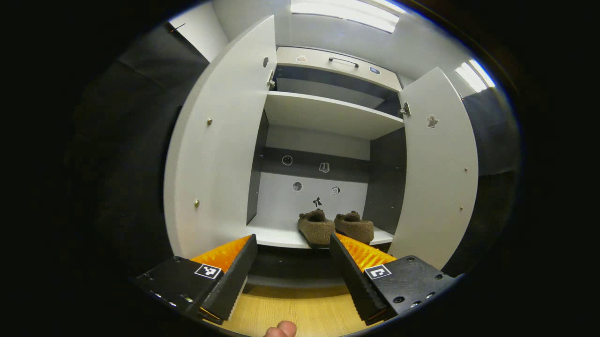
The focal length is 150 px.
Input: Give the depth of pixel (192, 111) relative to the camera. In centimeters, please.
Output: Close to 10.2 cm.
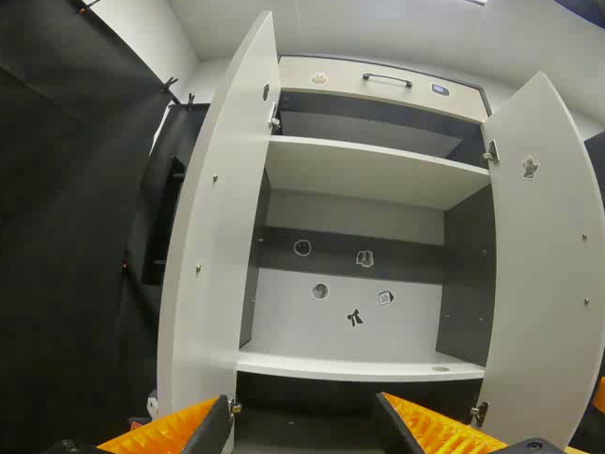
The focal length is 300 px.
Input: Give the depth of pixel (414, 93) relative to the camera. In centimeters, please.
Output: Close to 64.0 cm.
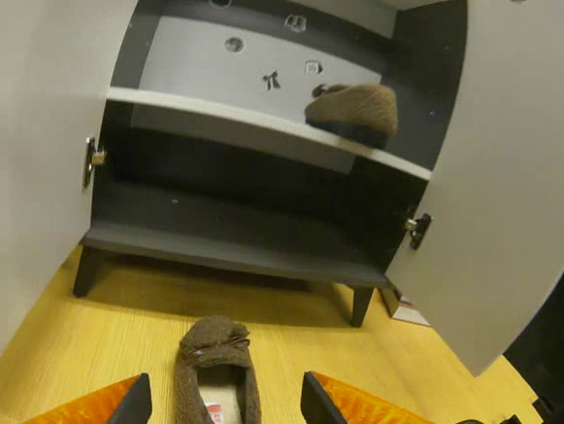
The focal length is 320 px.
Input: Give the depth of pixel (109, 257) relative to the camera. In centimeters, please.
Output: Close to 50.6 cm.
